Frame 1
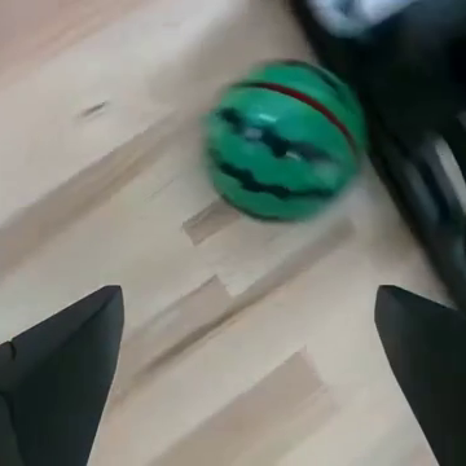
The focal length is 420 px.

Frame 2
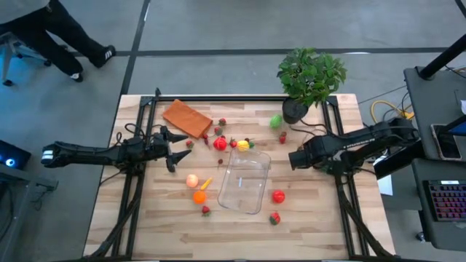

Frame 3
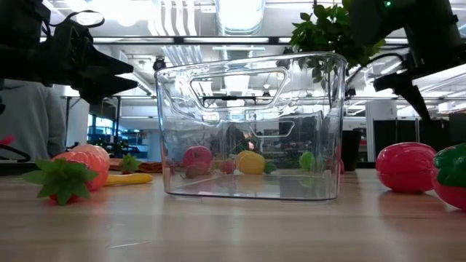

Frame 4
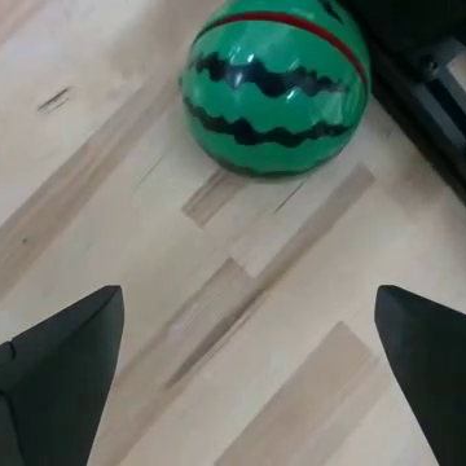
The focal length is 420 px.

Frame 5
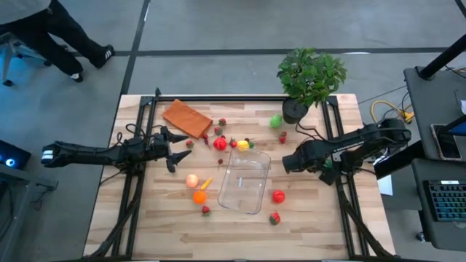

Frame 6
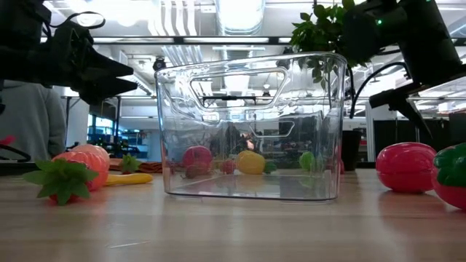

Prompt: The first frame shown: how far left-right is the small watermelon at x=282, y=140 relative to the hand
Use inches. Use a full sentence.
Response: Compared with the fingertips, the small watermelon at x=282, y=140 sits off to the side by 0.4 inches right.

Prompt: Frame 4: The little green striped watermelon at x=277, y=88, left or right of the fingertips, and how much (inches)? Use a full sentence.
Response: To line the gripper up with the little green striped watermelon at x=277, y=88, it needs to move 0.2 inches right.

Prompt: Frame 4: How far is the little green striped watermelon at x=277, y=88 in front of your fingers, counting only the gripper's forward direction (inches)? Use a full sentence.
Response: Counting only the direction the gripper points, the little green striped watermelon at x=277, y=88 is ahead of the jaw tips by 1.1 inches.

